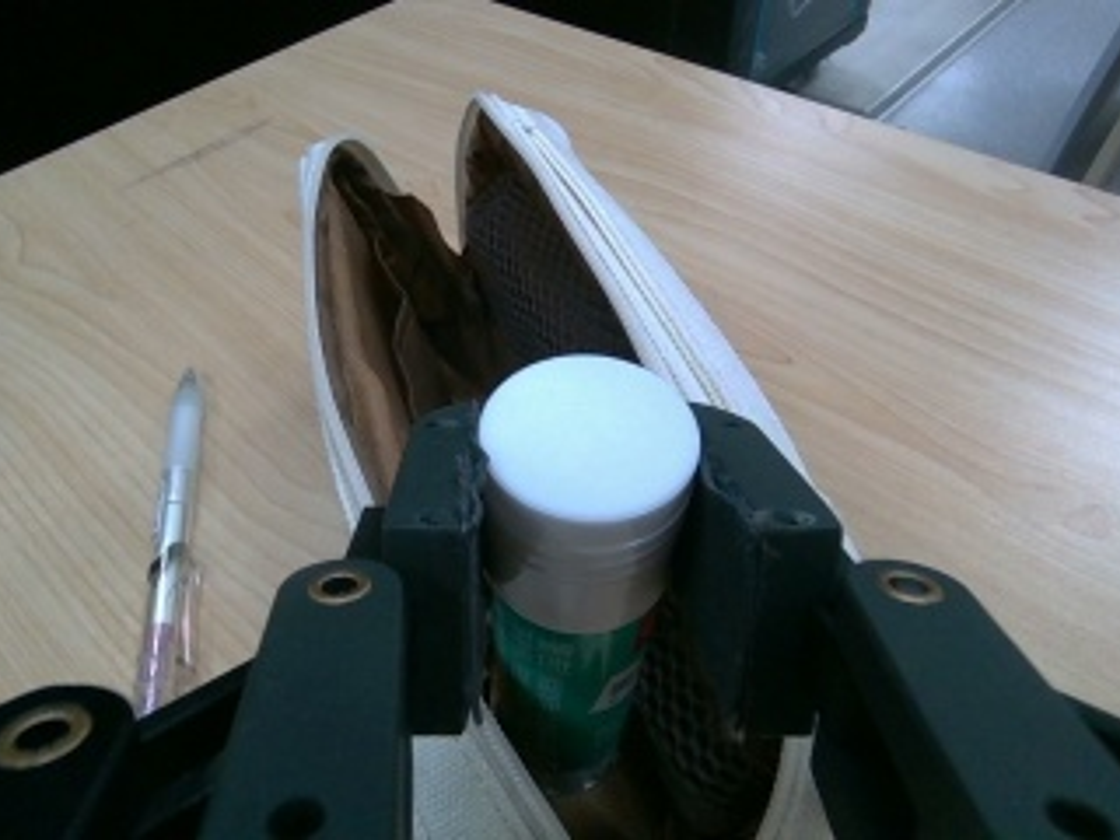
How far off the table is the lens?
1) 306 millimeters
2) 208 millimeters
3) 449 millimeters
2

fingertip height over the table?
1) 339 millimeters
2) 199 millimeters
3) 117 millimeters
3

